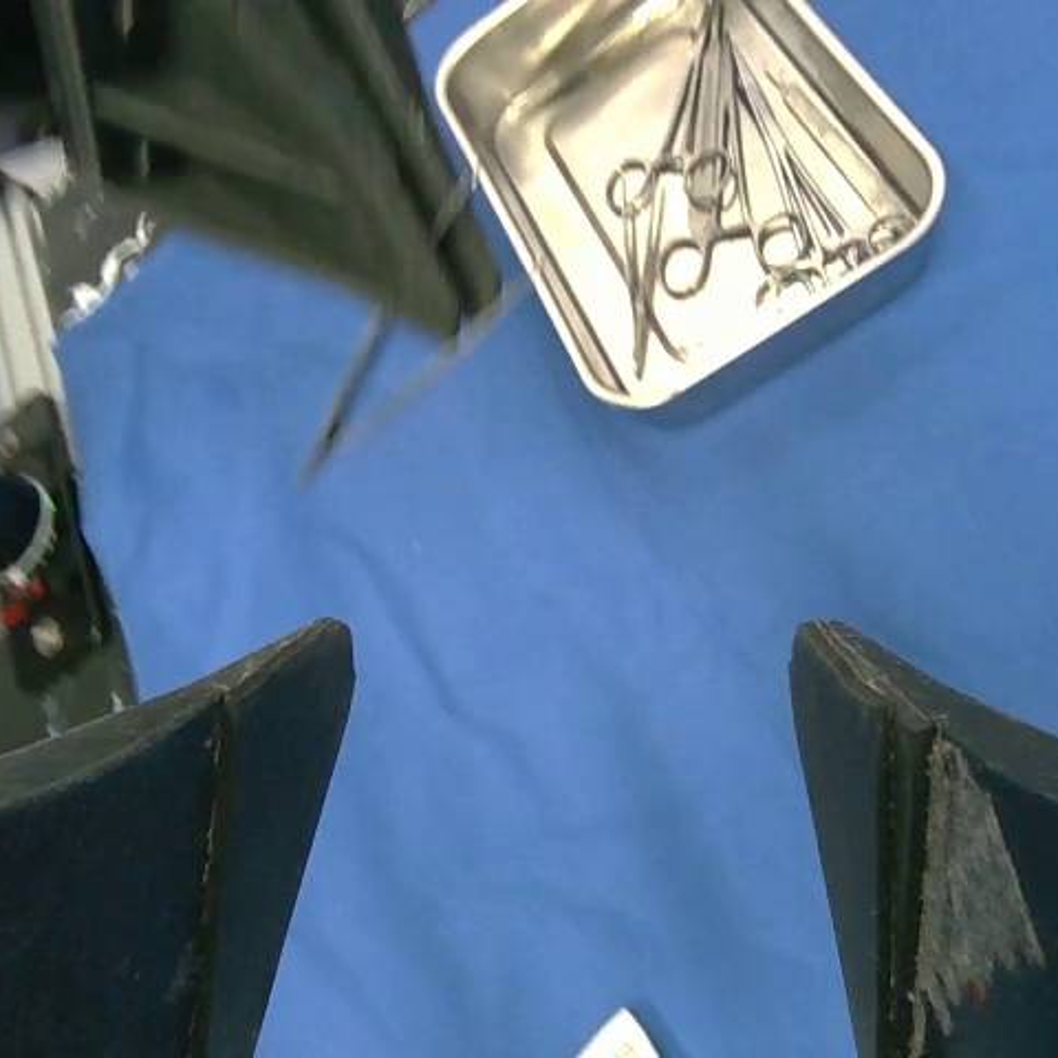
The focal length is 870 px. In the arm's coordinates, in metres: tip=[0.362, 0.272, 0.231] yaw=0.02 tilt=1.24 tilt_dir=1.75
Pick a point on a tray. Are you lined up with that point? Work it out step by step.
Tray: pixel (558, 89)
Where the gripper would land if it went straight down: (796, 738)
Gap right in the image: about -0.097 m
Gap up in the image: about 0.334 m
Image right, in the arm's axes = (cos(yaw), sin(yaw)) = (cos(0.02), sin(0.02)) = (1.000, 0.020)
Image up, in the arm's axes = (-sin(yaw), cos(yaw)) = (-0.020, 1.000)
Move = gap right * image right + gap up * image up = -0.097 * (1.000, 0.020) + 0.334 * (-0.020, 1.000) = (-0.104, 0.332) m
New position = tip + move = (0.362, 0.272) + (-0.104, 0.332) = (0.258, 0.604) m
Length of the move = sqrt((-0.104)^2 + 0.332^2) = 0.348 m
Lined up (within 0.02 m)? 0.348 >= 0.02, so no
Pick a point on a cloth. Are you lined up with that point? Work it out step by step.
Cloth: pixel (1043, 474)
Where the gripper would land if it went straight down: (796, 738)
Gap right in the image: about 0.098 m
Gap up in the image: about 0.091 m
Image right, in the arm's axes = (cos(yaw), sin(yaw)) = (cos(0.02), sin(0.02)) = (1.000, 0.020)
Image up, in the arm's axes = (-sin(yaw), cos(yaw)) = (-0.020, 1.000)
Move = gap right * image right + gap up * image up = 0.098 * (1.000, 0.020) + 0.091 * (-0.020, 1.000) = (0.096, 0.093) m
New position = tip + move = (0.362, 0.272) + (0.096, 0.093) = (0.458, 0.365) m
Length of the move = sqrt(0.096^2 + 0.093^2) = 0.134 m
Lined up (within 0.02 m)? 0.134 >= 0.02, so no
